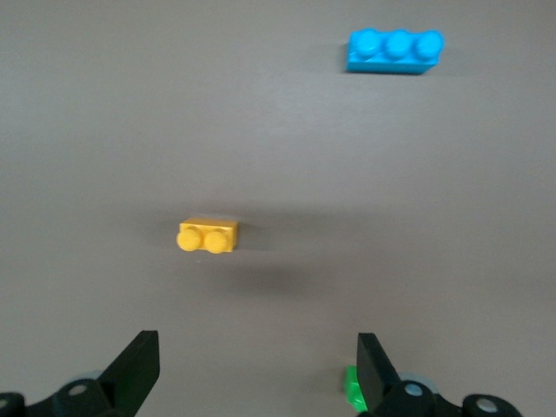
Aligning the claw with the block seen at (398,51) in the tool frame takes 13.1 centimeters to the right and 21.1 centimeters up.
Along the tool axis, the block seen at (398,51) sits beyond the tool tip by 19.8 centimeters.
